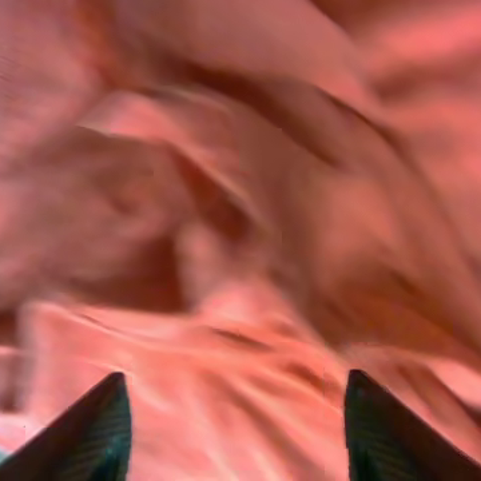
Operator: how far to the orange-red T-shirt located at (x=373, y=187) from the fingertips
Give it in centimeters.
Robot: 8.5 cm
